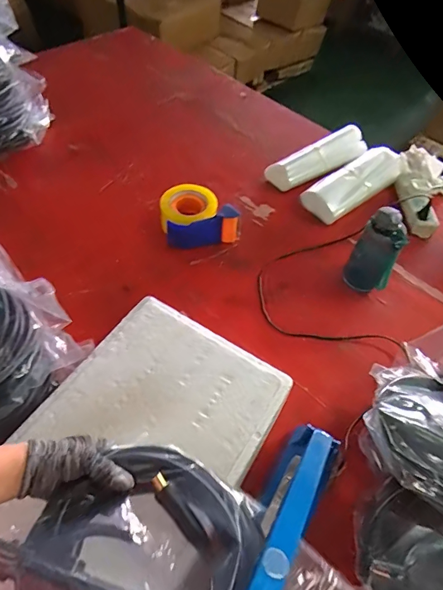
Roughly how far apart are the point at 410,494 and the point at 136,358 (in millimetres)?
408

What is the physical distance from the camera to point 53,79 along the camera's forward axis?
35.33 inches

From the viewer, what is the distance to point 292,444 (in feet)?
1.79

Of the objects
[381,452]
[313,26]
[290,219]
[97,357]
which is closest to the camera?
[381,452]

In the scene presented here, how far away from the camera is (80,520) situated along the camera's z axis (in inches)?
16.67

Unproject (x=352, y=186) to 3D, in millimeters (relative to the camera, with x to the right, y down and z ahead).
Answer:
(283, -234, 879)

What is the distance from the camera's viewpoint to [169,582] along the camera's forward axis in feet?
1.48

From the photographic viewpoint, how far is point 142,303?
668 millimetres

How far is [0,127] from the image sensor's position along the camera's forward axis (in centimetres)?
83.7

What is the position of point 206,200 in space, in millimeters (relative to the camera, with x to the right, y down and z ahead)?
(-30, -191, 825)

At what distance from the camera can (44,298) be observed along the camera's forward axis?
0.53 metres

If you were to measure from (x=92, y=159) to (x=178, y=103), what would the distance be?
0.977ft

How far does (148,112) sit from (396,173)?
60.0 cm

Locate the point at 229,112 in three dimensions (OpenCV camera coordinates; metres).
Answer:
(0.020, -0.480, 1.073)

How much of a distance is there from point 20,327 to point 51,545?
0.26 m

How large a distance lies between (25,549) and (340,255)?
2.198ft

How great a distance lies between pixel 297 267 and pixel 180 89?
2.226 ft

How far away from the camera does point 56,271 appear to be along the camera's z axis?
0.73m

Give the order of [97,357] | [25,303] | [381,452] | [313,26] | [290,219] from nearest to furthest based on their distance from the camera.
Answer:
[381,452] < [25,303] < [97,357] < [290,219] < [313,26]

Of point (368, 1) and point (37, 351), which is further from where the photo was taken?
point (368, 1)

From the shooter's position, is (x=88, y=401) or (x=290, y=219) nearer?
(x=88, y=401)

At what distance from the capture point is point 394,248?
693 mm

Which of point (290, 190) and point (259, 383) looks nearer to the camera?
point (259, 383)
